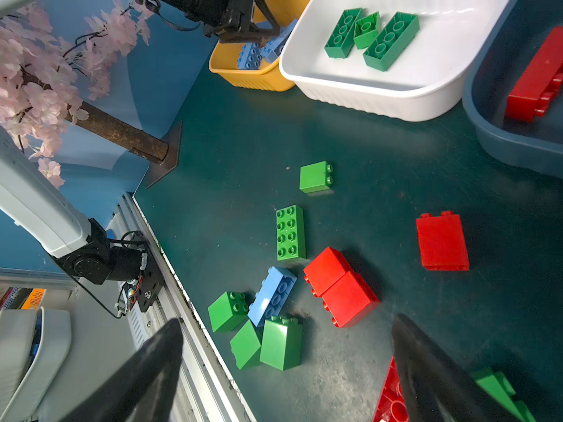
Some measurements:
Suppose a bug flipped the camera feed horizontally. Would the light blue lego at (x=278, y=283) then show up to the right or left of the long red lego at (x=440, y=230)?
right
Hand placement for shoving the long red lego at (x=440, y=230) toward the gripper: right or left side of it, from the camera's view?
right
